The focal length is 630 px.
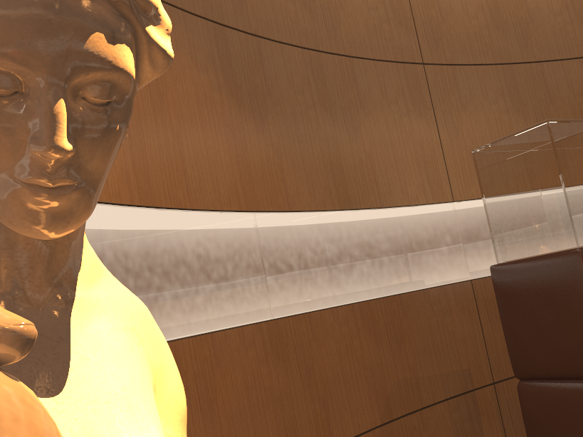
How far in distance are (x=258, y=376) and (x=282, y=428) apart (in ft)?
0.69

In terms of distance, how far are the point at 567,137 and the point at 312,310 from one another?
3.95 feet

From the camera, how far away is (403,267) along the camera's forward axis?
2.92 m

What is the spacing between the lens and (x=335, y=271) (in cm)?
263

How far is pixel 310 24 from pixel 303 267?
1145 millimetres

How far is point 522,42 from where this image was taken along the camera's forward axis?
360 cm

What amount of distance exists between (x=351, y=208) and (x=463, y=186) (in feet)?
2.57

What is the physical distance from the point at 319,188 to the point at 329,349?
0.67 meters

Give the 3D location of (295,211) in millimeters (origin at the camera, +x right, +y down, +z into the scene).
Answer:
(15, -27, 2541)

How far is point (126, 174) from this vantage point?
1854mm

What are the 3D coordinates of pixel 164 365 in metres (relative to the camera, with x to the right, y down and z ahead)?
(-0.13, 0.15, 0.64)

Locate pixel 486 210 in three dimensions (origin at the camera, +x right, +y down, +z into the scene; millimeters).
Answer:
(835, -35, 2680)

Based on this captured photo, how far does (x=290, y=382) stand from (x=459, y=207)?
1423 mm

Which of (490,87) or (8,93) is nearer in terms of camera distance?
(8,93)

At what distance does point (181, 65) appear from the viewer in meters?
2.21

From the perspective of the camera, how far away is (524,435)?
121 inches

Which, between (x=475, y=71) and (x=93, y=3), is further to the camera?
(x=475, y=71)

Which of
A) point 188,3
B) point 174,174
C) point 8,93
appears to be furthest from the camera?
point 188,3

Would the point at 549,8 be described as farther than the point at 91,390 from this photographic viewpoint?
Yes

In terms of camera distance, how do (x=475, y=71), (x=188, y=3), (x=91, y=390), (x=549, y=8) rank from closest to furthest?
(x=91, y=390) → (x=188, y=3) → (x=475, y=71) → (x=549, y=8)

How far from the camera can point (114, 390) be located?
1.70 ft

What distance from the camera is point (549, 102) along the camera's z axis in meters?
3.58

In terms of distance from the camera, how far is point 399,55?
322 cm
